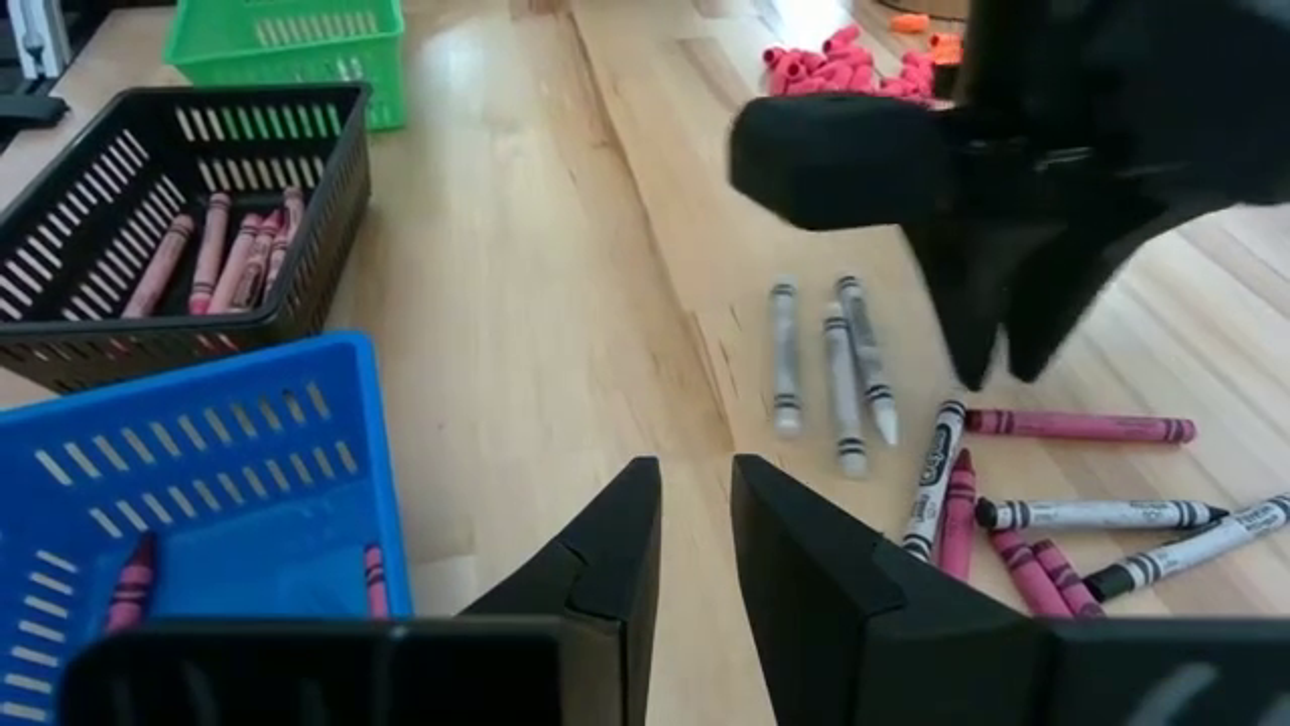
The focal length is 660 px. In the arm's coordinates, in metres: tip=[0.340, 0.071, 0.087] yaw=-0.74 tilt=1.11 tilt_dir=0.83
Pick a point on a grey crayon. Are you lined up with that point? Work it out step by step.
Grey crayon: pixel (1157, 513)
Going straight down, the gripper lands at: (679, 675)
Offset right in the image ~ 0.154 m
Offset up in the image ~ 0.047 m
Image right, in the arm's axes = (cos(yaw), sin(yaw)) = (cos(-0.74), sin(-0.74)) = (0.738, -0.674)
Image up, in the arm's axes = (-sin(yaw), cos(yaw)) = (0.674, 0.738)
Move = offset right * image right + offset up * image up = 0.154 * (0.738, -0.674) + 0.047 * (0.674, 0.738) = (0.145, -0.069) m
Goal = tip + move = (0.340, 0.071) + (0.145, -0.069) = (0.485, 0.002) m
Length of the move = sqrt(0.145**2 + (-0.069)**2) = 0.161 m
Lined up (within 0.02 m)? 0.161 >= 0.02, so no
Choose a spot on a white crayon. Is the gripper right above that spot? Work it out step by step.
White crayon: pixel (853, 460)
Going straight down, the gripper lands at: (679, 675)
Offset right in the image ~ 0.063 m
Offset up in the image ~ 0.071 m
Image right, in the arm's axes = (cos(yaw), sin(yaw)) = (cos(-0.74), sin(-0.74)) = (0.738, -0.674)
Image up, in the arm's axes = (-sin(yaw), cos(yaw)) = (0.674, 0.738)
Move = offset right * image right + offset up * image up = 0.063 * (0.738, -0.674) + 0.071 * (0.674, 0.738) = (0.094, 0.010) m
Goal = tip + move = (0.340, 0.071) + (0.094, 0.010) = (0.434, 0.081) m
Length of the move = sqrt(0.094**2 + 0.010**2) = 0.095 m
Lined up (within 0.02 m)? 0.095 >= 0.02, so no
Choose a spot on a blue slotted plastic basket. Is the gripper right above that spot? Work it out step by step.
Blue slotted plastic basket: pixel (226, 454)
Going straight down, the gripper lands at: (679, 675)
Offset right in the image ~ -0.135 m
Offset up in the image ~ 0.053 m
Image right, in the arm's axes = (cos(yaw), sin(yaw)) = (cos(-0.74), sin(-0.74)) = (0.738, -0.674)
Image up, in the arm's axes = (-sin(yaw), cos(yaw)) = (0.674, 0.738)
Move = offset right * image right + offset up * image up = -0.135 * (0.738, -0.674) + 0.053 * (0.674, 0.738) = (-0.064, 0.130) m
Goal = tip + move = (0.340, 0.071) + (-0.064, 0.130) = (0.276, 0.201) m
Length of the move = sqrt((-0.064)**2 + 0.130**2) = 0.145 m
Lined up (within 0.02 m)? 0.145 >= 0.02, so no
